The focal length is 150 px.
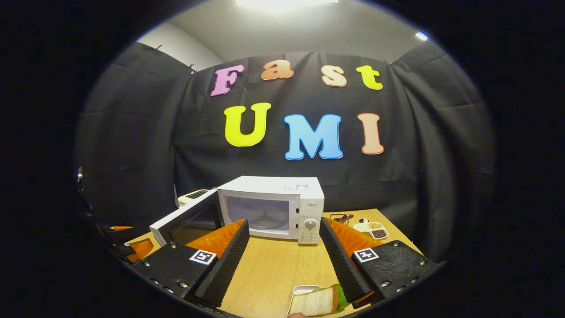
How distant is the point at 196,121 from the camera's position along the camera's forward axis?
0.898m

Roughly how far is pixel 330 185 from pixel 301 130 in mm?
406

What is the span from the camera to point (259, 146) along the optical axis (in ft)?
2.763

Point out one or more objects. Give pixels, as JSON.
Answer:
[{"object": "small white tray", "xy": [302, 289]}, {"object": "white microwave", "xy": [282, 203]}]

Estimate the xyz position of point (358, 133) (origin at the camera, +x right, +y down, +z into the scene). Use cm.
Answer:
(45.7, -20.0, 76.8)

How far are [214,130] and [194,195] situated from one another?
0.514 metres

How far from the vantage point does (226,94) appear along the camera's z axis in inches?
34.18

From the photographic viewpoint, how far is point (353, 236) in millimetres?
99

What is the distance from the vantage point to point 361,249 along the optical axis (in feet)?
0.250

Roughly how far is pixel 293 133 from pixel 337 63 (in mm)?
754

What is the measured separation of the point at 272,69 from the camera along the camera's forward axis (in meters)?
0.832

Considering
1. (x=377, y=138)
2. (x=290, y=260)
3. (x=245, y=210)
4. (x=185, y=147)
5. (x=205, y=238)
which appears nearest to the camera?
(x=205, y=238)

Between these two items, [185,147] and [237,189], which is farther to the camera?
[185,147]

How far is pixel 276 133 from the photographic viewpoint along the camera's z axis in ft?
2.715

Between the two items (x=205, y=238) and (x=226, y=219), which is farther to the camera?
(x=226, y=219)

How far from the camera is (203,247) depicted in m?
0.079

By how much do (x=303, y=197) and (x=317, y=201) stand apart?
4.6 cm

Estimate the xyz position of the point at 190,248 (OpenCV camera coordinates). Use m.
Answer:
(-0.066, 0.069, 0.065)
